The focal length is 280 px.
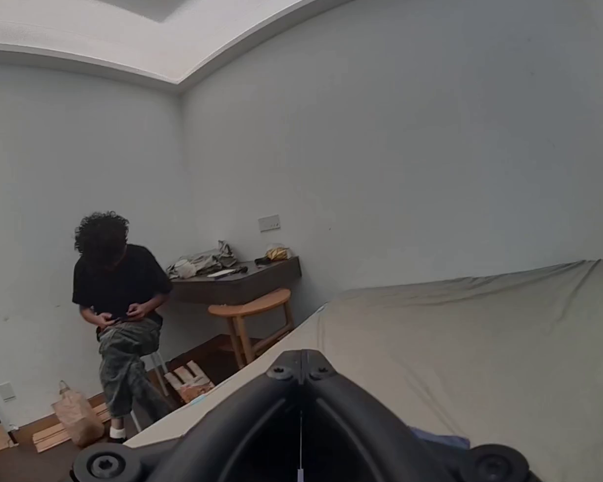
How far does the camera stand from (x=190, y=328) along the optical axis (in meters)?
2.07

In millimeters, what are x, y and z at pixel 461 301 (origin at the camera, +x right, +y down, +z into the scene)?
(693, 268, 1063)

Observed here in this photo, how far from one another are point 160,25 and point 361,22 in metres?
1.51

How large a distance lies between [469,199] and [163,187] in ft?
6.95

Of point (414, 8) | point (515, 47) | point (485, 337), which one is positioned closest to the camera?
point (485, 337)

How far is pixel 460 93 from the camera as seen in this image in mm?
1199

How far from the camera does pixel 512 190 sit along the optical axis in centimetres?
115.3

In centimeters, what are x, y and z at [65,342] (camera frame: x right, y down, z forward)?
(-143.7, 64.0, 122.8)

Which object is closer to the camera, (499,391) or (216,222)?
(499,391)

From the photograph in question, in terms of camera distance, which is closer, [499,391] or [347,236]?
[499,391]

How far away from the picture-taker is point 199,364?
2002 millimetres

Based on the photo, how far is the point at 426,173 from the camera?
1.37m

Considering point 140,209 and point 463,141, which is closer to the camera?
point 463,141

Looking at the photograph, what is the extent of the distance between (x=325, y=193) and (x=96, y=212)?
1530 millimetres

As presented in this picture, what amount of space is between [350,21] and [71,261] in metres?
2.34

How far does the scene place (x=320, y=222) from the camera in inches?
67.88

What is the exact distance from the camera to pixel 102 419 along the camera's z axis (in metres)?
1.14

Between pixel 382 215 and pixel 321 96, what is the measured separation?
83.0cm

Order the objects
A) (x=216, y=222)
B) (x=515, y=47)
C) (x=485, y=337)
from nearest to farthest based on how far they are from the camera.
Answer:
(x=485, y=337) → (x=515, y=47) → (x=216, y=222)

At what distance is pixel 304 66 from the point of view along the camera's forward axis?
1.61m

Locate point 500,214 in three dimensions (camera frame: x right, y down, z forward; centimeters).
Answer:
(103.1, -12.9, 120.6)

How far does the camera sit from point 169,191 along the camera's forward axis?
2.06 metres

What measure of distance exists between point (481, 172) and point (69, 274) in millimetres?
2442
